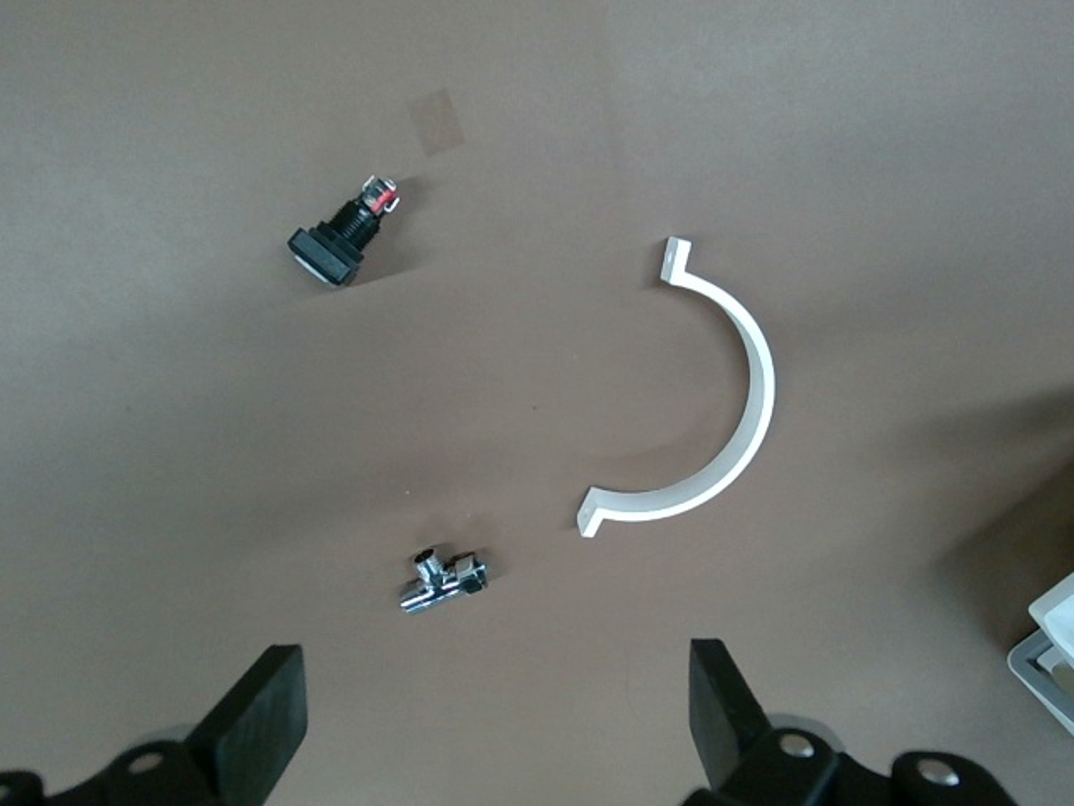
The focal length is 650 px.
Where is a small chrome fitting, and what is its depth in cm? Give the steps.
Pixel: (445, 580)
Edge pixels: (410, 584), (482, 561)
Size in the image = √((482 - 410)² + (584 - 561)²) = 76 px
True size ≈ 5.3 cm
Depth = focal length × true size / size in the image = 650 × 5.3 / 76 = 45.3 cm
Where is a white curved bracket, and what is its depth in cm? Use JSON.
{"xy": [761, 395], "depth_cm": 40.3}
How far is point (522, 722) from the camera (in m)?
0.491
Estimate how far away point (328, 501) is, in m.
0.420
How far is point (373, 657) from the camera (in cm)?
46.1
